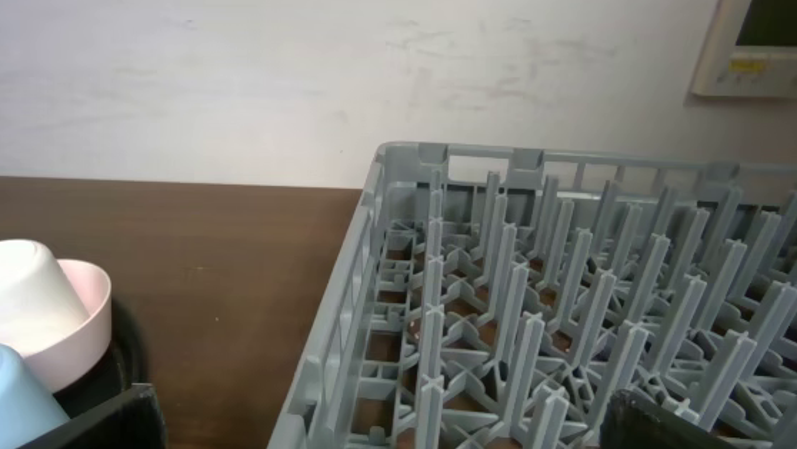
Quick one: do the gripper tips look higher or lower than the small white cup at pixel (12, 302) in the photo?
The gripper tips are lower in the photo.
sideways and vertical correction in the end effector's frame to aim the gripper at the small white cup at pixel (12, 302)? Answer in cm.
To center the small white cup at pixel (12, 302) on the tool axis, the gripper moves 22.4 centimeters left and 7.8 centimeters down.
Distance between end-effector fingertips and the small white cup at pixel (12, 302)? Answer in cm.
The small white cup at pixel (12, 302) is 28.8 centimeters away.
